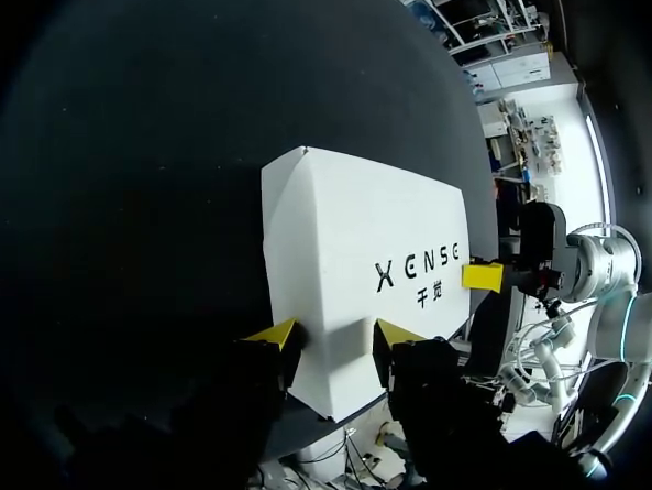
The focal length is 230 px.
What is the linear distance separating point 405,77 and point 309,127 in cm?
19.6

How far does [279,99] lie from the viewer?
128 millimetres

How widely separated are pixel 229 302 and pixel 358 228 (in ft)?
0.25

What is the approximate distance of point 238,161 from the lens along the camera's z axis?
0.11 meters

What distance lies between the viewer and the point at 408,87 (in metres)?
0.23

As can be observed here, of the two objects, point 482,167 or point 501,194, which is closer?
point 482,167

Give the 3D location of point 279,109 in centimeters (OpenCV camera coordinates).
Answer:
(-3.0, -8.6, 12.8)

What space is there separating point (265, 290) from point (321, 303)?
0.139ft

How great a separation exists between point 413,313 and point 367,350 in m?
0.05

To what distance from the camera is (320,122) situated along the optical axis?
5.83 inches

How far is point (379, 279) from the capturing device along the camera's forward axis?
11.9cm

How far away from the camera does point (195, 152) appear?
3.89 inches

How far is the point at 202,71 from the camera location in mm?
94

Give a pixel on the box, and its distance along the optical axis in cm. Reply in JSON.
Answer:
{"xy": [356, 265], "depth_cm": 10.8}

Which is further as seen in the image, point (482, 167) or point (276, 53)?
point (482, 167)

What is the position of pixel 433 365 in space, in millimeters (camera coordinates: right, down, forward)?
(37, 43, 68)

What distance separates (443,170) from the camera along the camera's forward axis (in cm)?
27.4

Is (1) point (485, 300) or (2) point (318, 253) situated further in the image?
(1) point (485, 300)
